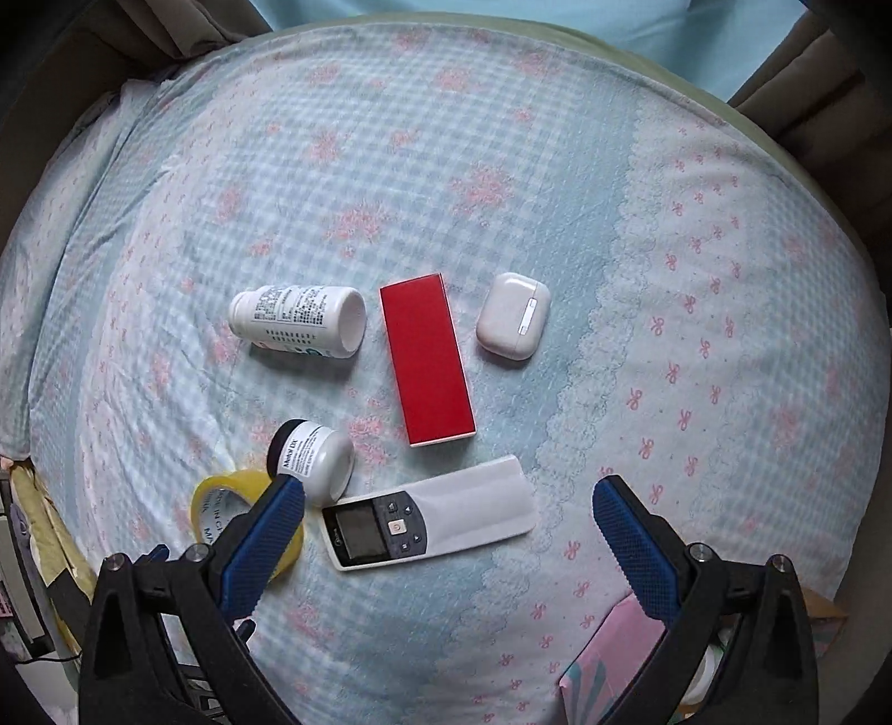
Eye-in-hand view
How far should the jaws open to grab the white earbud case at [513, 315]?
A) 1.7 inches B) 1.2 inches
A
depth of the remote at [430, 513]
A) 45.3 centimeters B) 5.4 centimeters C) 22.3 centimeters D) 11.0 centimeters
C
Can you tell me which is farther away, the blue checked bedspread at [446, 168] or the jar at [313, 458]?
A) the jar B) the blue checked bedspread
B
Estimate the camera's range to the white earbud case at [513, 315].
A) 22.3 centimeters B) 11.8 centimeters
A
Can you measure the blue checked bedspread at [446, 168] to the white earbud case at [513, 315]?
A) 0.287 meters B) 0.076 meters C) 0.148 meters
C
